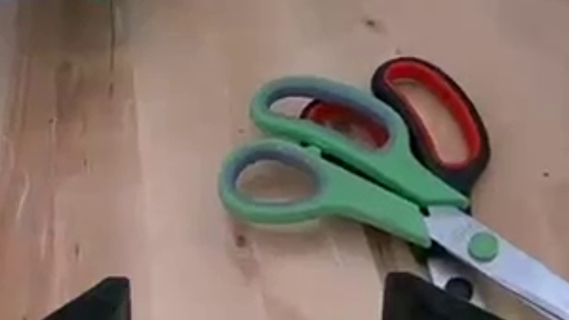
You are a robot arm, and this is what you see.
Under 7 inches from the camera, the spot at pixel (432,181)? -> No
Under 30 inches from the camera, the spot at pixel (526,44)? -> Yes
Under 6 inches from the camera, the spot at pixel (558,88)? -> No
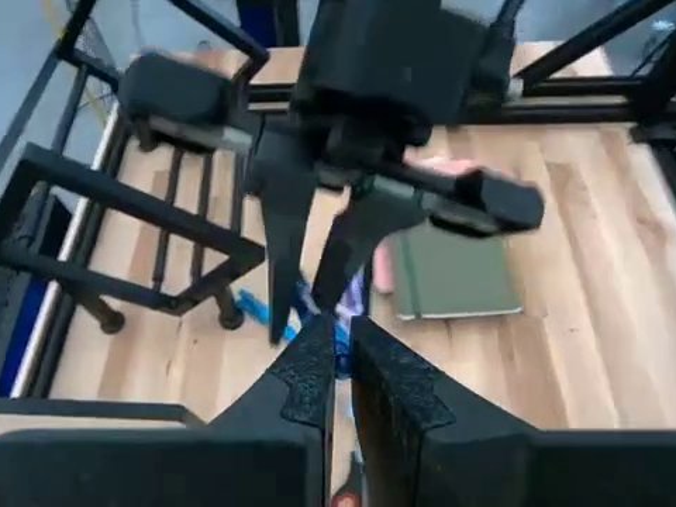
Under 9.4 inches from the camera, the spot at pixel (411,340)? -> No
Under 9.4 inches from the camera, the spot at pixel (621,368)? -> No
Under 40 inches from the camera, the spot at pixel (258,371)? -> Yes
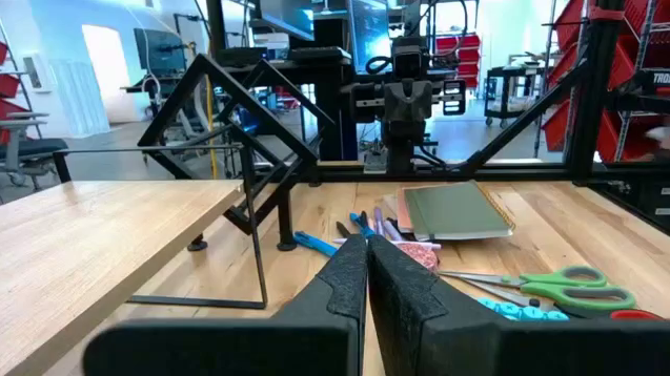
Under 300 inches from the camera, the spot at pixel (102,76)? -> Yes
Under 12 inches from the camera, the spot at pixel (288,258)? -> No
Under 50 inches from the camera, the spot at pixel (589,29)? -> Yes
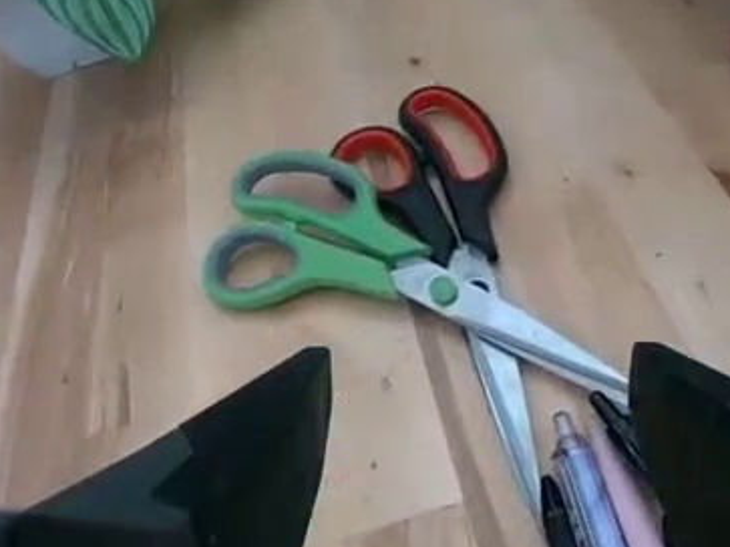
Under 9 inches from the camera, the spot at pixel (212,139)? -> No
Under 20 inches from the camera, the spot at pixel (383,224)? -> Yes
Under 15 inches from the camera, the spot at pixel (87,465)? -> Yes
